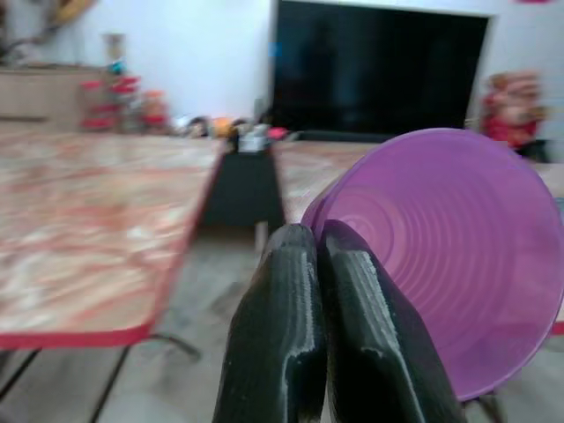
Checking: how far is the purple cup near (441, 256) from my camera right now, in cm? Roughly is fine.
14 cm.
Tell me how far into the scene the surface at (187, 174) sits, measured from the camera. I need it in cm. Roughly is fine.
78 cm.
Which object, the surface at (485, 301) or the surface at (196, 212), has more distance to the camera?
The surface at (196, 212).
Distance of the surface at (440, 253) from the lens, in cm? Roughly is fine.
14 cm.
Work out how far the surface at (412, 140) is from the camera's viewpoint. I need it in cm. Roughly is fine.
11 cm.
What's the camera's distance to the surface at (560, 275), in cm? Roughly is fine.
10 cm.
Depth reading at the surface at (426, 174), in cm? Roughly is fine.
13 cm.
